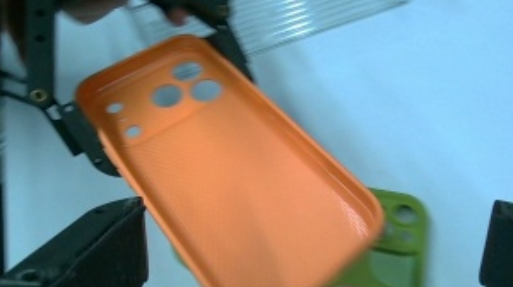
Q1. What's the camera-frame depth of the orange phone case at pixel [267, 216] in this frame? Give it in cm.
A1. 16.0 centimetres

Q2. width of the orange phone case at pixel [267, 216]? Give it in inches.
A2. 3.0 inches

